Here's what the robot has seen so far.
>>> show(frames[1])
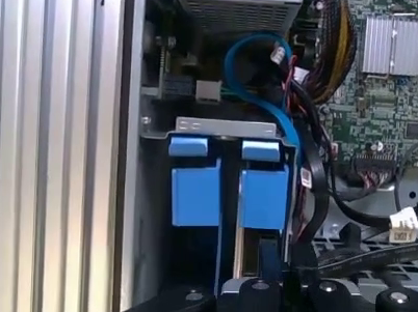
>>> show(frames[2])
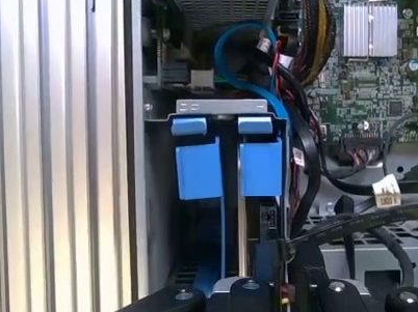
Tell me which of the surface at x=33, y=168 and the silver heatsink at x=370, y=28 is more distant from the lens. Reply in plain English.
When the surface at x=33, y=168 and the silver heatsink at x=370, y=28 are compared by camera distance, the farther is the surface at x=33, y=168.
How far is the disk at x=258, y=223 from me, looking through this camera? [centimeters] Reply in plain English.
From the lens, the disk at x=258, y=223 is about 21.0 cm away.
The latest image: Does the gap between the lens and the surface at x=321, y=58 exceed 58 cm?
no
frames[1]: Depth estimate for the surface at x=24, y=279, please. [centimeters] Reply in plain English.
The distance from the camera to the surface at x=24, y=279 is 36.7 cm.
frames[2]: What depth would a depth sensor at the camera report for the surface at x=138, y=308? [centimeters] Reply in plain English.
The surface at x=138, y=308 appears at a camera distance of 10.8 cm.
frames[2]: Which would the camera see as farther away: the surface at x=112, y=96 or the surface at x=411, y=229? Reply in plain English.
Of the surface at x=112, y=96 and the surface at x=411, y=229, the one with the larger depth is the surface at x=112, y=96.
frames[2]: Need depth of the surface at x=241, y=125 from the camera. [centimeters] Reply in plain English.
Measured from the camera, the surface at x=241, y=125 is 19.5 cm away.
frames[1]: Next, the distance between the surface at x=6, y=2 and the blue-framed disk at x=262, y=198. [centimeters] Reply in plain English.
Between the surface at x=6, y=2 and the blue-framed disk at x=262, y=198, the distance is 28.3 cm.
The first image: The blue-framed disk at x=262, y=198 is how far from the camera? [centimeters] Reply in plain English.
The blue-framed disk at x=262, y=198 sits 18.3 cm from the camera.
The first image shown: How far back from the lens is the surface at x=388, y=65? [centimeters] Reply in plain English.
Seen from the camera, the surface at x=388, y=65 lies at a depth of 29.2 cm.
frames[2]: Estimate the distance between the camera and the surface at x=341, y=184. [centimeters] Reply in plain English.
From the lens, the surface at x=341, y=184 is about 32.4 cm away.
